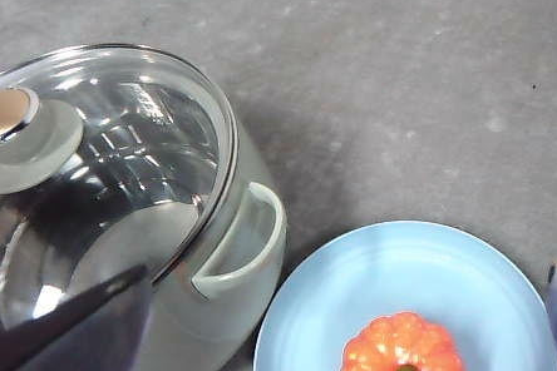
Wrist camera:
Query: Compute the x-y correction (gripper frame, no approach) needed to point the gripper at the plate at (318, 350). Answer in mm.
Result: Left by 23 mm, then down by 192 mm
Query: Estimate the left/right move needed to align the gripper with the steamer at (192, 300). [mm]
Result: Left by 90 mm
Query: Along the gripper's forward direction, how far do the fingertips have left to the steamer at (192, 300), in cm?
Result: 15.9 cm
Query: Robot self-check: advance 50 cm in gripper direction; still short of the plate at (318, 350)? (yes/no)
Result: No
